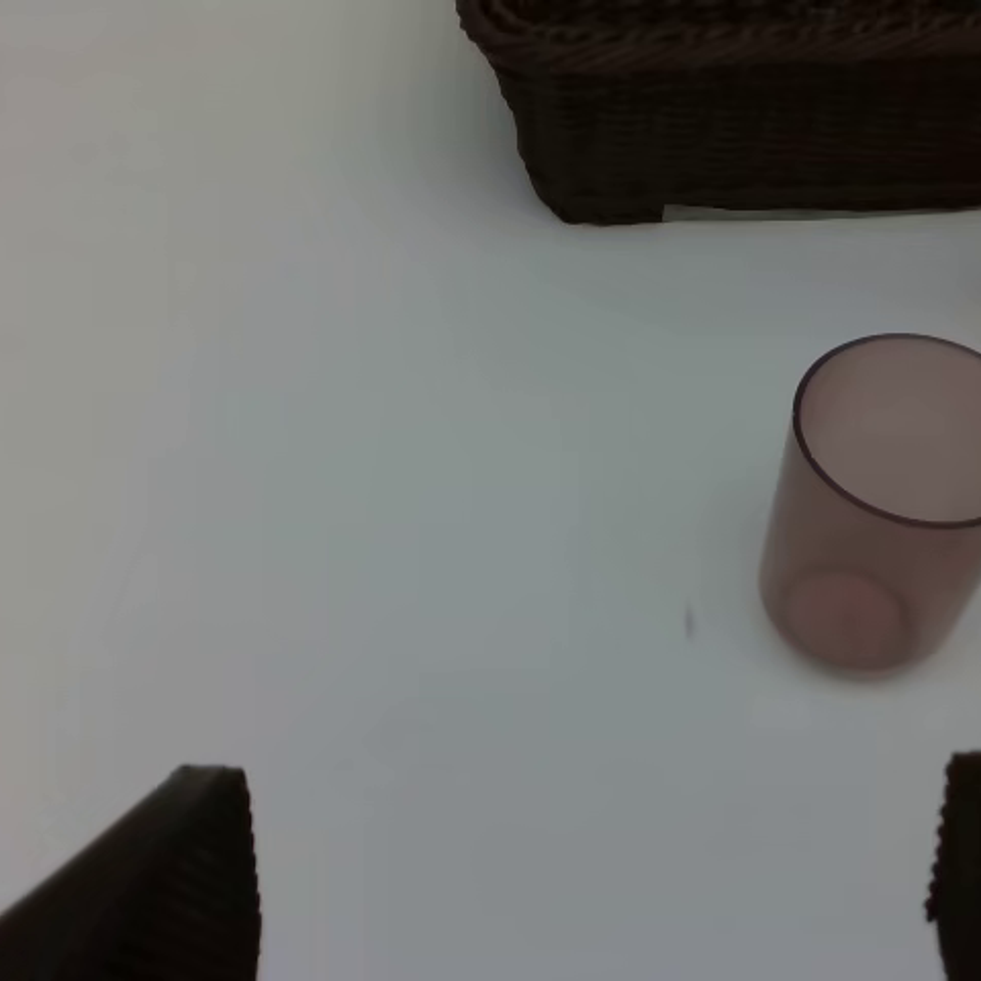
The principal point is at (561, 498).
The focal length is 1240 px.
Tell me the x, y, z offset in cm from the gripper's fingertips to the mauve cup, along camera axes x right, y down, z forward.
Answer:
(10.4, -4.1, 25.3)
